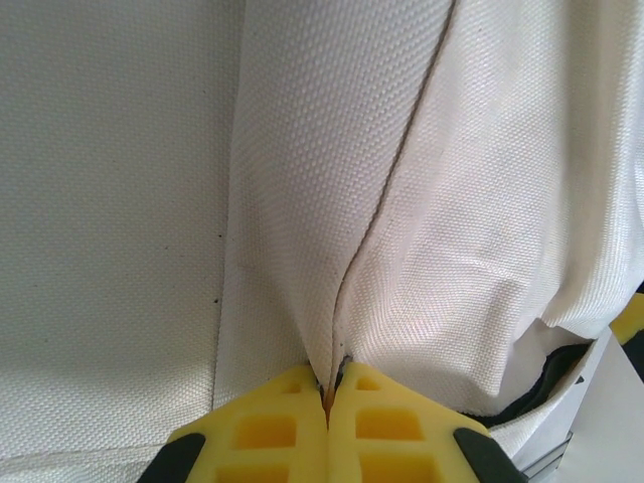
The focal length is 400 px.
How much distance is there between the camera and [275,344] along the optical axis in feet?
0.300

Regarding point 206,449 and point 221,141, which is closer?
point 206,449

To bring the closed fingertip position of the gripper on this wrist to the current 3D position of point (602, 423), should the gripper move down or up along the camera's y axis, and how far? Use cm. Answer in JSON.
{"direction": "down", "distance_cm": 27.6}

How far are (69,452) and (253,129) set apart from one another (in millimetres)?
85

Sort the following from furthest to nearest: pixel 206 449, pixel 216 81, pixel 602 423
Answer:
pixel 602 423 > pixel 216 81 > pixel 206 449

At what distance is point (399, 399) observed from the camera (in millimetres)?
73

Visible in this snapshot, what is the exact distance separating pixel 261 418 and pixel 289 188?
41mm

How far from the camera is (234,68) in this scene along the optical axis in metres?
0.080

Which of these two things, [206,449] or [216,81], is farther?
[216,81]

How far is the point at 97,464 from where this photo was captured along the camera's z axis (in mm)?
94

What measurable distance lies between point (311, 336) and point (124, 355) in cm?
4.4

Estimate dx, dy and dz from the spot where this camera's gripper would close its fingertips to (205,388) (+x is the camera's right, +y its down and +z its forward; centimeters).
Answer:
(-3.1, 0.2, 0.6)

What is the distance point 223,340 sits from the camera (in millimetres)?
94

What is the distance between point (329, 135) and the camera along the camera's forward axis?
67 mm

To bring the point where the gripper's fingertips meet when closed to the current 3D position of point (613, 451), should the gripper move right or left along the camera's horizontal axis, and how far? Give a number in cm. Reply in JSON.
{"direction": "right", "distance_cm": 48.4}

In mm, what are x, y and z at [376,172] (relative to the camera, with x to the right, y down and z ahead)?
(10, -12, 72)

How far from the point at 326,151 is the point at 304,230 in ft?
0.050

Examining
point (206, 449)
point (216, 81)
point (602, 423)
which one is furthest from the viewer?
point (602, 423)

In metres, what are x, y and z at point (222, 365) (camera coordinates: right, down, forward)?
(-0.024, 0.030, 0.096)

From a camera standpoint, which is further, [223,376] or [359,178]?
[223,376]

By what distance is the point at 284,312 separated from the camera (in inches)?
3.48

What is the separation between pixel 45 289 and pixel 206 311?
3.3cm

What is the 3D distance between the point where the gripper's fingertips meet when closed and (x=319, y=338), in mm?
20

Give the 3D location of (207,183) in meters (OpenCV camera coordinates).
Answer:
(-0.025, -0.012, 0.086)

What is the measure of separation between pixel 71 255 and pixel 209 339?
36 millimetres

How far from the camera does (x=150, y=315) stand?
9.0 centimetres

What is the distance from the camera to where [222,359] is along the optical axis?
0.315ft
